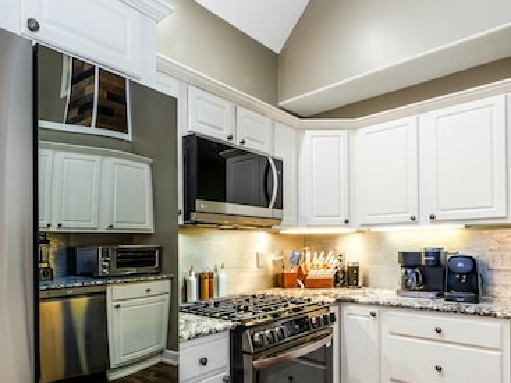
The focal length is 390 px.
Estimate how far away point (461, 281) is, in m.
2.537
